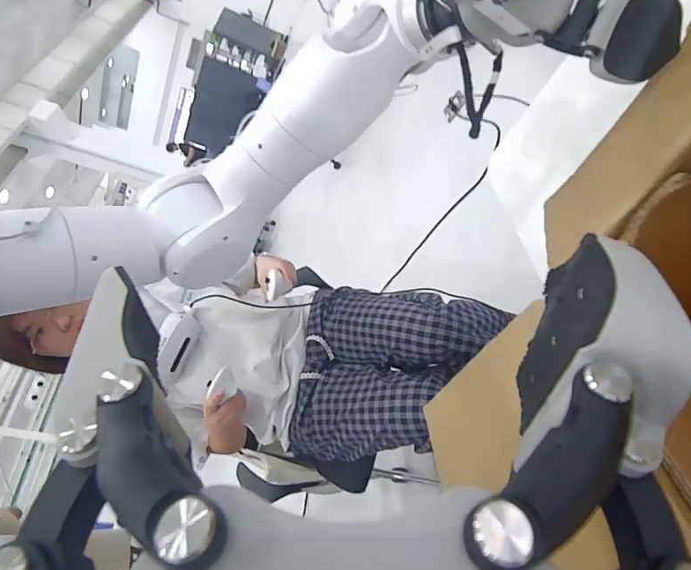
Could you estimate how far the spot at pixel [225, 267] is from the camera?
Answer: Depth: 42.2 centimetres.
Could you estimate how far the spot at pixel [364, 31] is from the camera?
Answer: Depth: 32.8 centimetres.
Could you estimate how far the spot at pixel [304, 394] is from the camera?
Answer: Depth: 98.8 centimetres.
